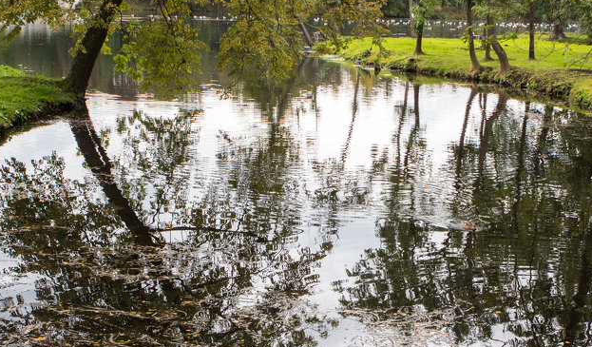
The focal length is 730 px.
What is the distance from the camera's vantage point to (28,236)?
10.7 meters

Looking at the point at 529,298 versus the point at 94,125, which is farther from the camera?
the point at 94,125

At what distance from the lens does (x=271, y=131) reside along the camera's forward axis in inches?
811

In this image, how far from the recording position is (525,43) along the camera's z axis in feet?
142

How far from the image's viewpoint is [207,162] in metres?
16.3

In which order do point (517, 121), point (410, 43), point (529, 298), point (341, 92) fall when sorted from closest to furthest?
point (529, 298) → point (517, 121) → point (341, 92) → point (410, 43)

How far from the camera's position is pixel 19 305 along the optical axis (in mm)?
8099

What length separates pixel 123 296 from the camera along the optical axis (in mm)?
8464

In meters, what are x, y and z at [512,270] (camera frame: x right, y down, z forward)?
(2.92, 1.30, 9.57)

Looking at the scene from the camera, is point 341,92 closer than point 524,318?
No

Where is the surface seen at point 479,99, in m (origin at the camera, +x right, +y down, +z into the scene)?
(7.46, -3.00, 29.40)

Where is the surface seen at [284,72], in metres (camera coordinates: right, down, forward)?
(-0.29, -2.73, 20.29)

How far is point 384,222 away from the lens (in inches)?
467

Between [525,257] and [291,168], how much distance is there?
681 centimetres

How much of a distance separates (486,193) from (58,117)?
43.8ft

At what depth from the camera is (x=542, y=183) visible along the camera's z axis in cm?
1498

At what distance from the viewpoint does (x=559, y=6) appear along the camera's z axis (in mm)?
20579

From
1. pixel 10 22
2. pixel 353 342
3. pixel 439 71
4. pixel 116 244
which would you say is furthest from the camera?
pixel 439 71

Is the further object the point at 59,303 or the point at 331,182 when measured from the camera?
the point at 331,182

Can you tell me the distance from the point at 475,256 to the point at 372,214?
257 centimetres

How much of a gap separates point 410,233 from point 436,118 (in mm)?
13406

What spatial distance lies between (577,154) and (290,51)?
815 cm

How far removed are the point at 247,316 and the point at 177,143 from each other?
11078 millimetres
